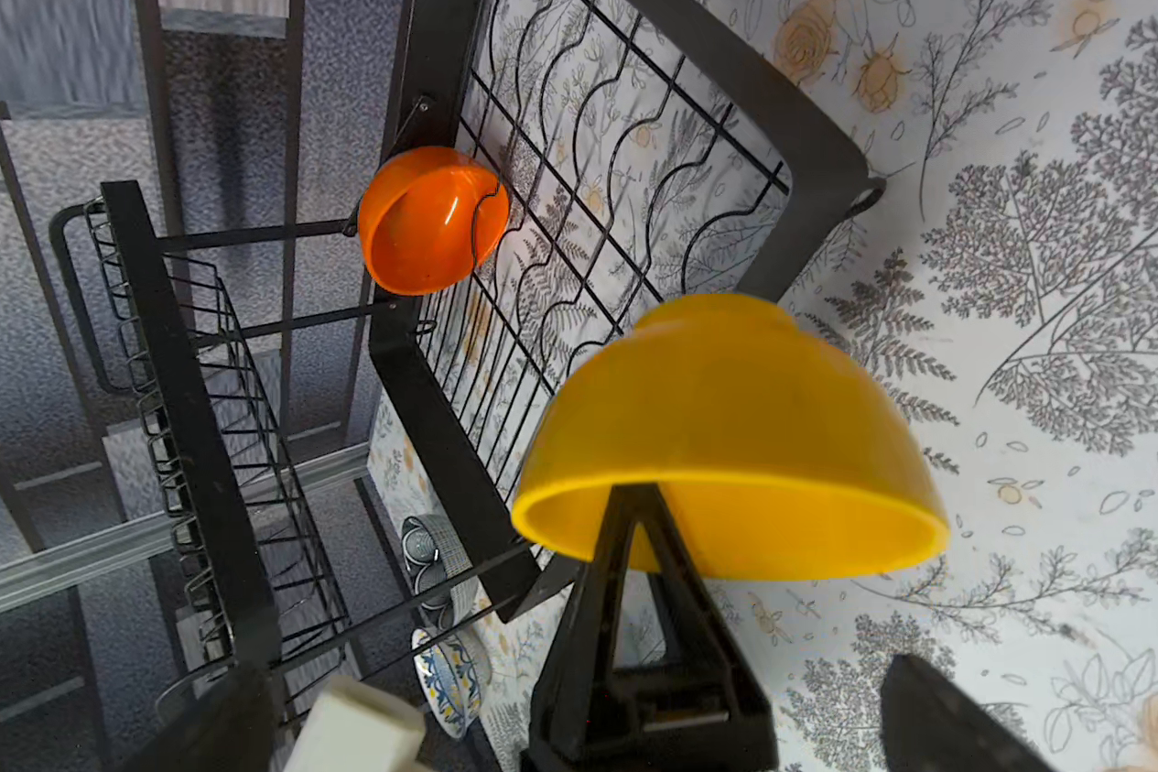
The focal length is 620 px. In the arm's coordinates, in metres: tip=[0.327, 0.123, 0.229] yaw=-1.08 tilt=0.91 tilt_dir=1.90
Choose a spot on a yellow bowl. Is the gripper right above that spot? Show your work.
Yellow bowl: pixel (720, 408)
Going straight down, the gripper lands at: (1059, 363)
Error right in the picture ≈ -0.027 m
Error up in the picture ≈ 0.017 m, ignoring height (the point only appears below the landing spot because of the viewpoint)
Picture right, in the arm's axes = (cos(yaw), sin(yaw)) = (cos(-1.08), sin(-1.08)) = (0.471, -0.882)
Picture up, in the arm's axes = (-sin(yaw), cos(yaw)) = (0.882, 0.471)
Move = error right × picture right + error up × picture up = -0.027 × (0.471, -0.882) + 0.017 × (0.882, 0.471) = (0.002, 0.032) m
Goal = tip + move = (0.327, 0.123) + (0.002, 0.032) = (0.329, 0.155) m
Distance to move = √(0.002² + 0.032²) = 0.032 m
Lined up (within 0.02 m)? 0.032 ≥ 0.02, so no
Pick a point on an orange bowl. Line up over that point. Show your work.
Orange bowl: pixel (433, 213)
Going straight down, the gripper lands at: (1059, 363)
Error right in the picture ≈ -0.384 m
Error up in the picture ≈ 0.011 m
Picture right, in the arm's axes = (cos(yaw), sin(yaw)) = (cos(-1.08), sin(-1.08)) = (0.471, -0.882)
Picture up, in the arm's axes = (-sin(yaw), cos(yaw)) = (0.882, 0.471)
Move = error right × picture right + error up × picture up = -0.384 × (0.471, -0.882) + 0.011 × (0.882, 0.471) = (-0.171, 0.344) m
Goal = tip + move = (0.327, 0.123) + (-0.171, 0.344) = (0.156, 0.467) m
Distance to move = √((-0.171)² + 0.344²) = 0.384 m
Lined up before moving (within 0.02 m)? 0.384 ≥ 0.02, so no
